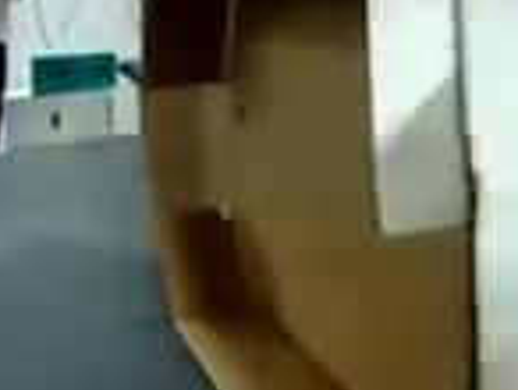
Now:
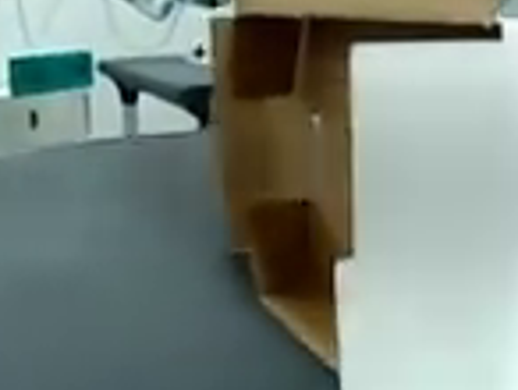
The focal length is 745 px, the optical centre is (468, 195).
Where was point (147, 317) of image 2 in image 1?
[56, 339]
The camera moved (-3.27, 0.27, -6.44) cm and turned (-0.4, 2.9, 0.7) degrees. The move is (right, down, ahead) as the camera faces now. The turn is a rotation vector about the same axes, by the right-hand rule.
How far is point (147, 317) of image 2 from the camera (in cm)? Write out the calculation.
In image 1: (56, 339)
Lens distortion: too large to triangulate
Depth ≈ 33.3 cm
